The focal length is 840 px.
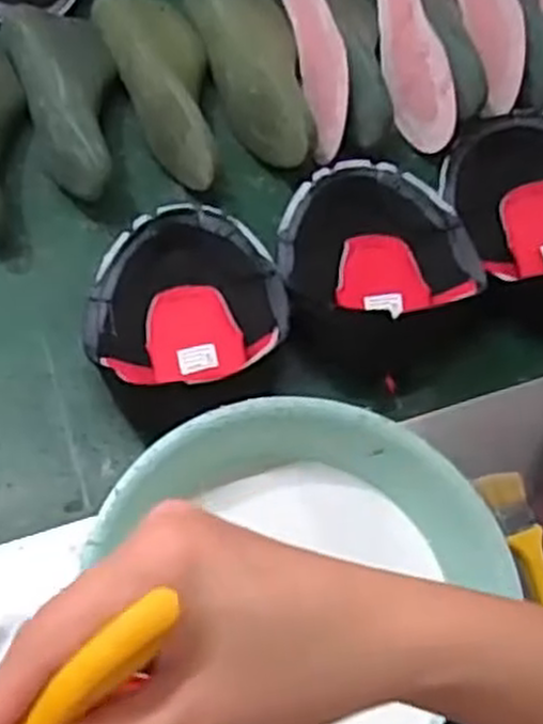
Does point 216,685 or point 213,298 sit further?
point 213,298

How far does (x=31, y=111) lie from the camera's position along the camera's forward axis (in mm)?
870

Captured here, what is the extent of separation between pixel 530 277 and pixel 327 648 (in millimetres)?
673

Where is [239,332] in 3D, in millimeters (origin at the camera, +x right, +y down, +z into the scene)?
(-30, -26, 777)

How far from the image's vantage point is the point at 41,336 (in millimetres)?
790

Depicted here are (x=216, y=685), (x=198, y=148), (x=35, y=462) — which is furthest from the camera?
(x=198, y=148)

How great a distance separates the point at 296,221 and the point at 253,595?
642 millimetres

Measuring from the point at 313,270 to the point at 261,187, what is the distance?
0.440 ft

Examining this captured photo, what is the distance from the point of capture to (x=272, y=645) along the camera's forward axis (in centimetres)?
23.1

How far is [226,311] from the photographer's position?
2.592ft

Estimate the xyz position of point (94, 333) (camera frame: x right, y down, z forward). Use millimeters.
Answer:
(-162, -25, 763)

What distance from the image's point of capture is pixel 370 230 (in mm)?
860

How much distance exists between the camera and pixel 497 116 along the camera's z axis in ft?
3.025

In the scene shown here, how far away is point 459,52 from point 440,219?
17.4cm

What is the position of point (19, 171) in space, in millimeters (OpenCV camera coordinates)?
(-259, -195, 868)

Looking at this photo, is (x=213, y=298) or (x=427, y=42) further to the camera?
(x=427, y=42)

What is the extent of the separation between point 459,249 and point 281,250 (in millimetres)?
167

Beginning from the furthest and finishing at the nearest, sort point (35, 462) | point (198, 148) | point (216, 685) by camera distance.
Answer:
point (198, 148) > point (35, 462) > point (216, 685)

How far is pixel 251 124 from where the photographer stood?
87.6 cm

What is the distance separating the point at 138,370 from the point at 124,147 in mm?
270

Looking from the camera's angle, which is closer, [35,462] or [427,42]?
[35,462]

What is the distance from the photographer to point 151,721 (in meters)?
0.226

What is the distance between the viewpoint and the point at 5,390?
0.763 metres
